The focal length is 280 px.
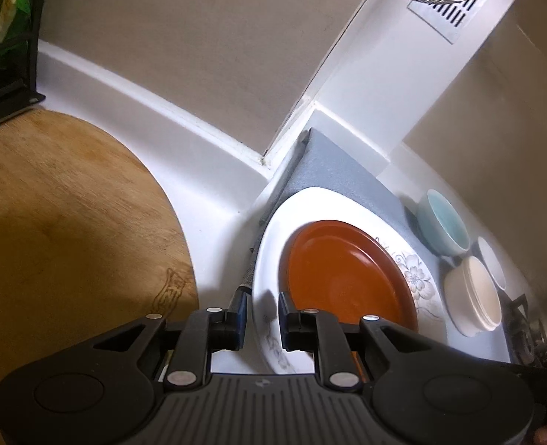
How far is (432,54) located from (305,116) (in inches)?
8.28

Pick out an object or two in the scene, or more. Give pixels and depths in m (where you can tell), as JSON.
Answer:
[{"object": "orange plate", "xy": [344, 276], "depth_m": 0.199}, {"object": "stove burner", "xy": [526, 336]}, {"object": "black rack", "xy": [5, 57]}, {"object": "round wooden board", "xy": [68, 224], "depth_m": 0.139}]

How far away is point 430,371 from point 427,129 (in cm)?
55.2

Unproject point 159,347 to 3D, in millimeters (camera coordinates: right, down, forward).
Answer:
(-38, 41, 80)

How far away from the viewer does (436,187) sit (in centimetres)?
53.0

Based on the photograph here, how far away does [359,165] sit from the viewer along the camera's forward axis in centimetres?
40.0

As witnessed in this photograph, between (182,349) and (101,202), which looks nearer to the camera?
(182,349)

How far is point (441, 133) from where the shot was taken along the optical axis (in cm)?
47.2

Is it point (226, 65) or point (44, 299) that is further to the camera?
point (226, 65)

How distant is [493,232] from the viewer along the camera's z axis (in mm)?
550

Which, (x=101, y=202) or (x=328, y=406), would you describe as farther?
(x=101, y=202)

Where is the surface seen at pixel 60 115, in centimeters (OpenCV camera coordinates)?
(-19.2, -9.9, 18.2)

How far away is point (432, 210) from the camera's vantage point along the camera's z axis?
36.6 cm

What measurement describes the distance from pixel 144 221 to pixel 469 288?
39.0 centimetres

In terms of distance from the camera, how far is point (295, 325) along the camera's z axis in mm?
103

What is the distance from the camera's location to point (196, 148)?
20.7 cm

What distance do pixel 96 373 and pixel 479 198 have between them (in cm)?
71.4

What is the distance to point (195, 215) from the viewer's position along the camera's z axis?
8.53 inches
